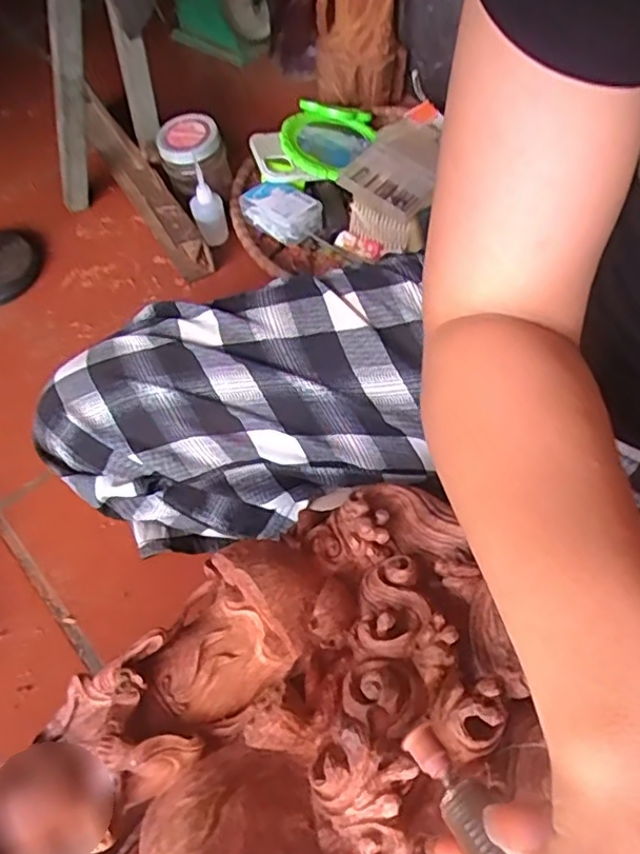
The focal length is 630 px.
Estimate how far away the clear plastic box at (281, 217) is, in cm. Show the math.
Endpoints: (246, 191), (321, 234)
Real size ≈ 9.9 cm
Size in pixels = √((321 − 246)² + (234 − 191)²) = 86 px
Distance = focal length × real size / size in pixels = 630 × 9.9 / 86 = 72.5 cm
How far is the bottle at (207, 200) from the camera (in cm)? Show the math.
Endpoints: (195, 162), (218, 248)
Real size ≈ 10.0 cm
Size in pixels = √((218 − 195)² + (248 − 162)²) = 89 px
Distance = focal length × real size / size in pixels = 630 × 10.0 / 89 = 70.8 cm
